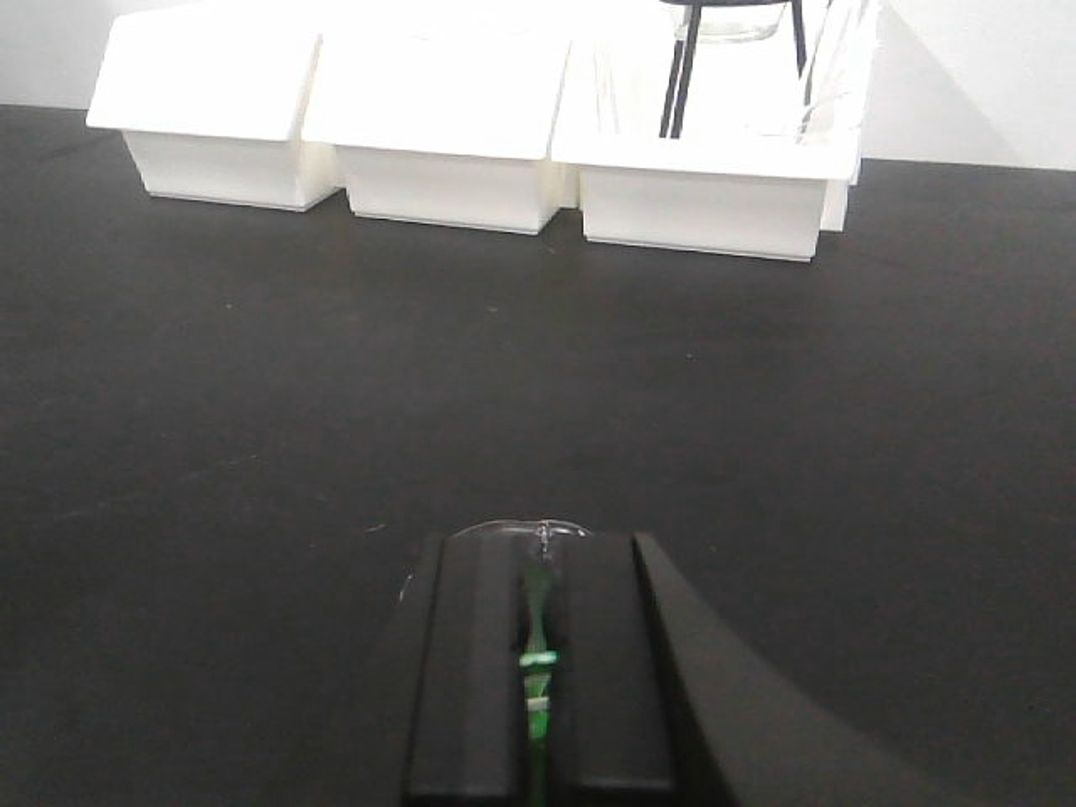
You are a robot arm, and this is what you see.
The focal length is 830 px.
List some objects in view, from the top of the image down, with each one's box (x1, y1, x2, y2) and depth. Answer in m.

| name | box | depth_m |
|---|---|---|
| black metal stool | [659, 0, 807, 138] | 0.449 |
| white plastic bin | [87, 3, 338, 210] | 0.527 |
| white plastic bin | [303, 12, 572, 234] | 0.486 |

